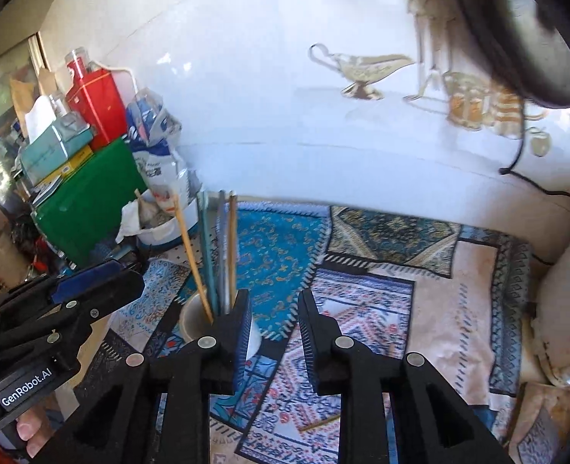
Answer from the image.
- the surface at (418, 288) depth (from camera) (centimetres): 33.2
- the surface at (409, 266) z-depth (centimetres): 36.4
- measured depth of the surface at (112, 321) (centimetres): 37.0
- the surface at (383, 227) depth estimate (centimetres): 38.6
